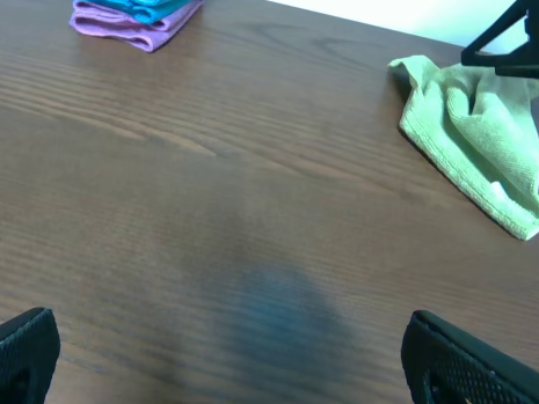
Q1. Left/right offset of the purple cloth at x=97, y=21 with respect to the end effector?
A1. Should be 142 mm to the left.

Q2. How far is the purple cloth at x=97, y=21 from where the picture was taken?
A2. Somewhere near 407 mm.

Q3. What's the vertical misalignment between the gripper heading and the purple cloth at x=97, y=21, seen in the wrist cam?
A3. Move 64 mm up.

